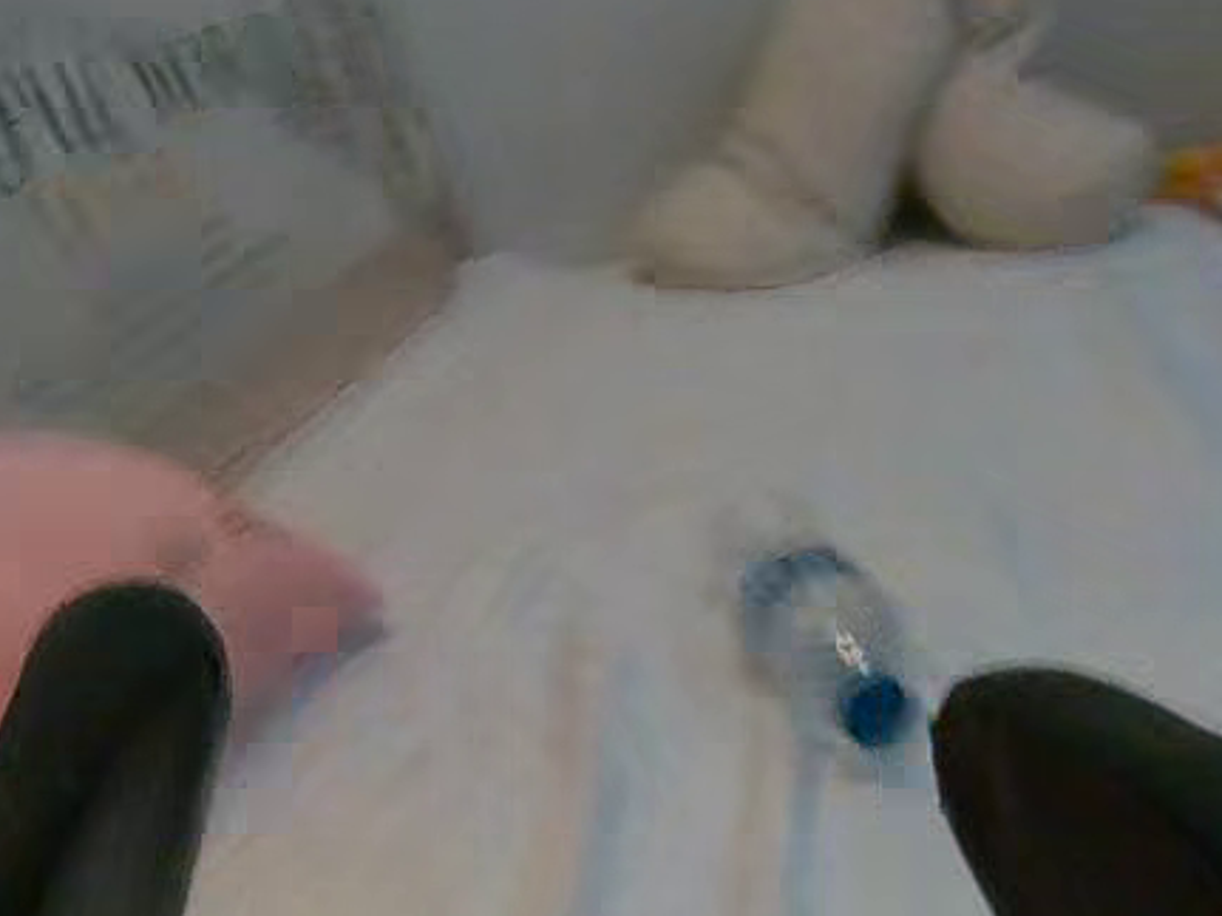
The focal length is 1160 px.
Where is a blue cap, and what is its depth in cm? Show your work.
Pixel: (874, 707)
Edges: (840, 711), (911, 711)
Apparent size = 911 − 840 = 71 px
Real size ≈ 2.7 cm
Depth = focal length × real size / apparent size = 1160 × 2.7 / 71 = 44.1 cm
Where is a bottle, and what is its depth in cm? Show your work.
Pixel: (817, 622)
Edges: (767, 673), (882, 596)
Apparent size = √((882 − 767)² + (673 − 596)²) = 138 px
Real size ≈ 5.9 cm
Depth = focal length × real size / apparent size = 1160 × 5.9 / 138 = 49.6 cm
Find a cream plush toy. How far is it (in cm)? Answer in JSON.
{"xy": [900, 46], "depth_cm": 102.9}
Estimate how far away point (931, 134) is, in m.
1.06
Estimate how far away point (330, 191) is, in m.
1.11
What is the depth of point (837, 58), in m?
1.05
